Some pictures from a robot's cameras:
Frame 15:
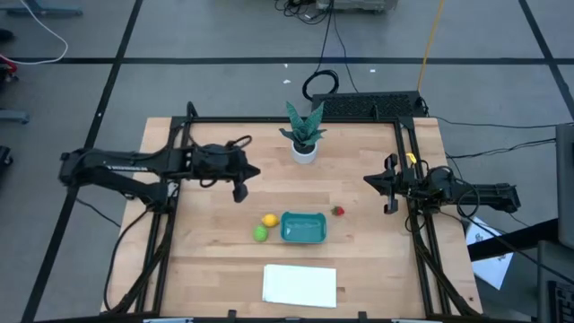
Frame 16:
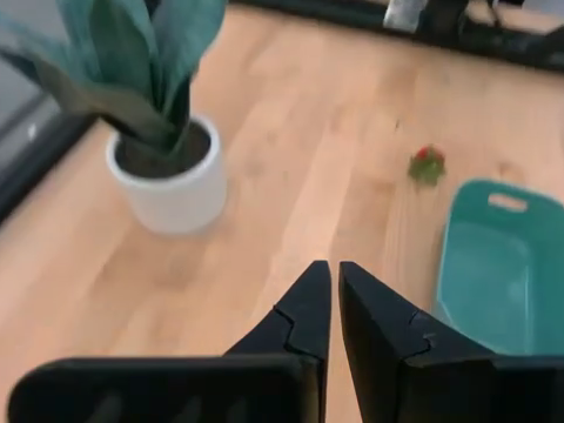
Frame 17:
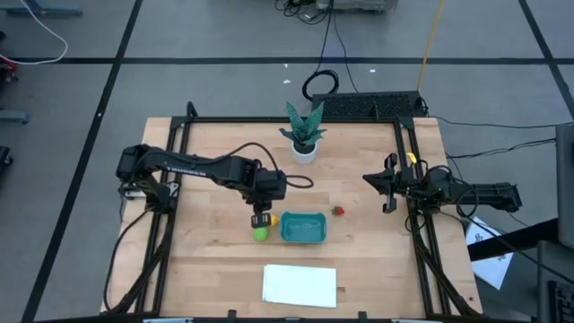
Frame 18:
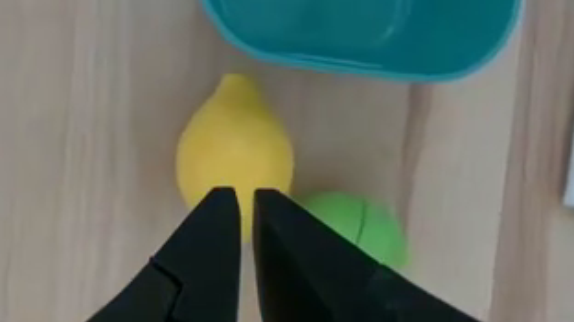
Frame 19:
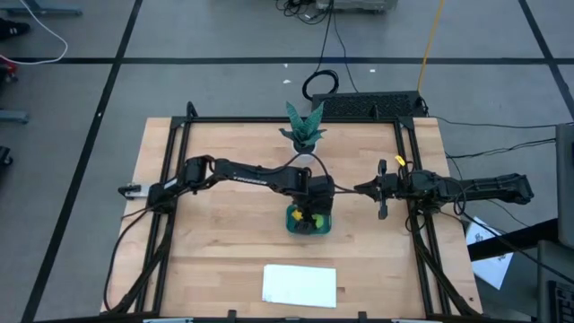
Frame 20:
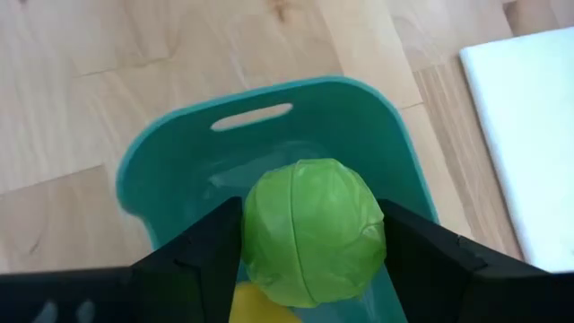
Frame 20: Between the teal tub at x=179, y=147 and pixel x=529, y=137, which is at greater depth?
pixel x=529, y=137

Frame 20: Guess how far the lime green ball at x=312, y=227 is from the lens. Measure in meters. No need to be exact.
0.09

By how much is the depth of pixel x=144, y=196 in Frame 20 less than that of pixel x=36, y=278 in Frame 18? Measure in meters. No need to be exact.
0.13

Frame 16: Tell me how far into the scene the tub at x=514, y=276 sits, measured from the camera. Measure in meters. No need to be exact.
0.34

